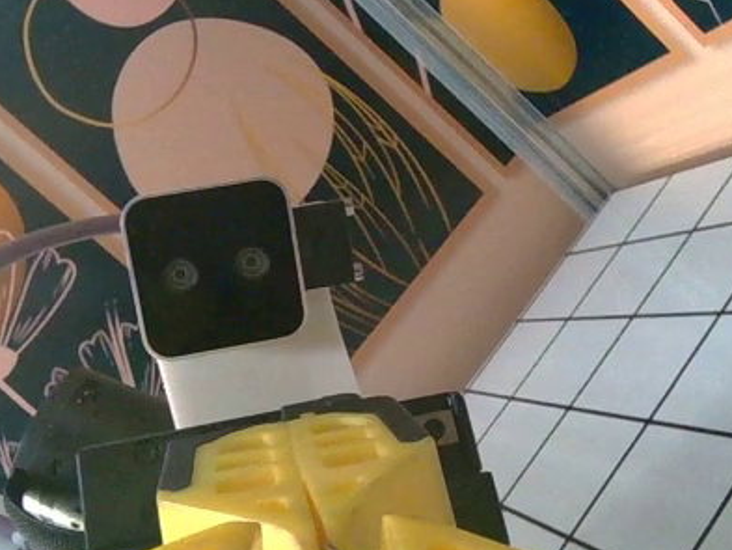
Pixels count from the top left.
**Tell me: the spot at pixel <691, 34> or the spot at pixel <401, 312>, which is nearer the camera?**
the spot at pixel <691, 34>

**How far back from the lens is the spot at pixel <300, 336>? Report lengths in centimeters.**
Close to 19.1 cm.

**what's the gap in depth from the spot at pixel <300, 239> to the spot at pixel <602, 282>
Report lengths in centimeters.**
56.1 cm behind.

